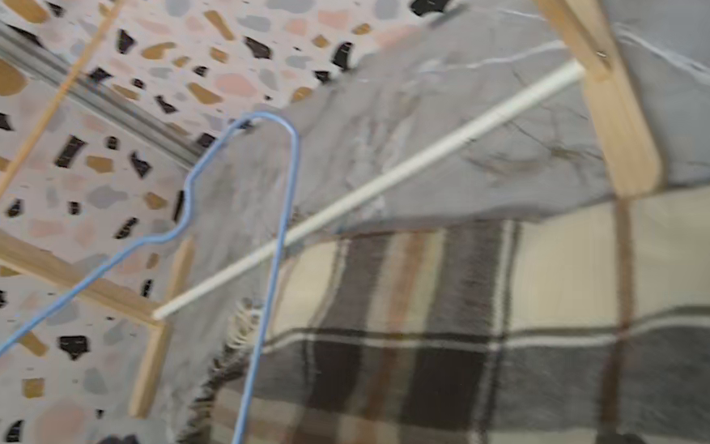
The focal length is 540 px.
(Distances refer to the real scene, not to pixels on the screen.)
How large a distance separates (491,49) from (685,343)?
1.018 feet

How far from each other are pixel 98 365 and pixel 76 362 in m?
0.029

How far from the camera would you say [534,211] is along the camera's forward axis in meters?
0.372

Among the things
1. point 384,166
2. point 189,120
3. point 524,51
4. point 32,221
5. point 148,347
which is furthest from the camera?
point 189,120

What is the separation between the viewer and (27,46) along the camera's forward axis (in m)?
0.786

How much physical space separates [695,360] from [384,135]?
0.363 metres

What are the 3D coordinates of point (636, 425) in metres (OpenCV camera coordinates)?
(0.121, 0.080, 0.241)

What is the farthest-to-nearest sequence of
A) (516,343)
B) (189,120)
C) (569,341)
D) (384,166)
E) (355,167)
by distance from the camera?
(189,120) → (355,167) → (384,166) → (516,343) → (569,341)

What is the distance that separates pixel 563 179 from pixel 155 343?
0.534 m

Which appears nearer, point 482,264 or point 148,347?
point 482,264

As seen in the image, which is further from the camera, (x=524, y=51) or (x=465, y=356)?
(x=524, y=51)

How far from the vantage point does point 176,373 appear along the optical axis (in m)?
0.656

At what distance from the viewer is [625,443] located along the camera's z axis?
94 mm

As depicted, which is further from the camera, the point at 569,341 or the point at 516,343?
the point at 516,343

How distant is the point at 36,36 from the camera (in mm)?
777

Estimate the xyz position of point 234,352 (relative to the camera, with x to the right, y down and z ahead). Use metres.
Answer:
(-0.118, 0.115, 0.560)

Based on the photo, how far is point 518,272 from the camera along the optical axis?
331 mm

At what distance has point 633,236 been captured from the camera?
289 mm

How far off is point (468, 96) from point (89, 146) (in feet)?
2.100

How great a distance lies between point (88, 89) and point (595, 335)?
0.813 metres

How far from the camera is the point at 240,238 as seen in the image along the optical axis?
0.684 m

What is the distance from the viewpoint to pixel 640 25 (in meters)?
0.363

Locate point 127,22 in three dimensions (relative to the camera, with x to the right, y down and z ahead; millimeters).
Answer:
(-308, -255, 722)
